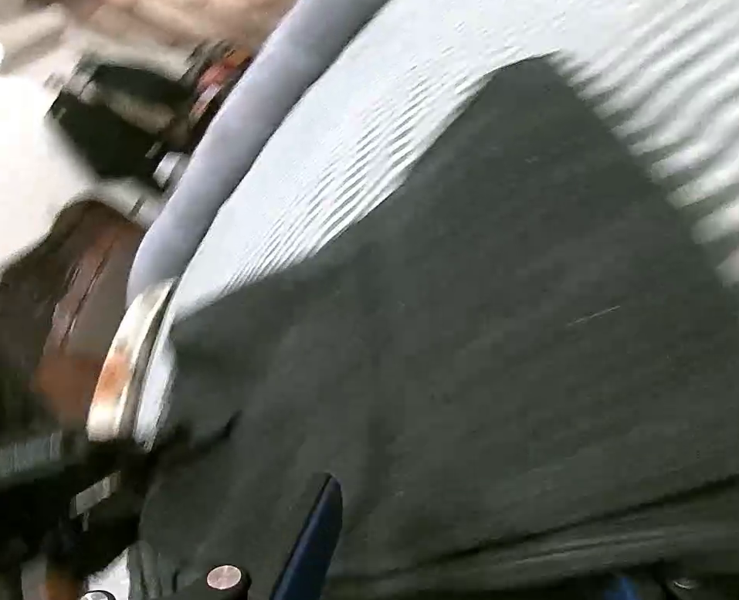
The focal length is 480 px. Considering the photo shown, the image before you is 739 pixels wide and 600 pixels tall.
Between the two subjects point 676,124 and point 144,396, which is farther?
point 144,396

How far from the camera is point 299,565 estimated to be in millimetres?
80

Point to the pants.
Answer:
(491,338)

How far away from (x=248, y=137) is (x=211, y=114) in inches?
73.05

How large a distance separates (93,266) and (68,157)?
0.86 m

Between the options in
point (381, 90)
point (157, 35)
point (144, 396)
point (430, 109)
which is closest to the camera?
point (430, 109)

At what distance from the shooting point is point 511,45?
0.28 m

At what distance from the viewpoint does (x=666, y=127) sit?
141 mm

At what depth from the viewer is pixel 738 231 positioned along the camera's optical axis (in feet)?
0.34

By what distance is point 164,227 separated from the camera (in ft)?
4.07

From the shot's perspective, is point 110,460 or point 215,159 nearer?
point 110,460

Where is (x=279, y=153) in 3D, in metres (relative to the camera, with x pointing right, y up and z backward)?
(-0.164, 0.259, -0.803)

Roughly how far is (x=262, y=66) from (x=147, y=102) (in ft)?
5.09

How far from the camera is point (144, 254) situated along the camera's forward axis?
1.31 metres

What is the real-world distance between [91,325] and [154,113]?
1255 millimetres

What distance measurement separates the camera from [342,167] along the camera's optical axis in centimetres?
42.1

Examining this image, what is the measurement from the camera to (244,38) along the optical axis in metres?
3.06

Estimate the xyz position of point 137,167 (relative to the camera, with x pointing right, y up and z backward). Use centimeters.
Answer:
(-123.4, 71.4, -223.0)
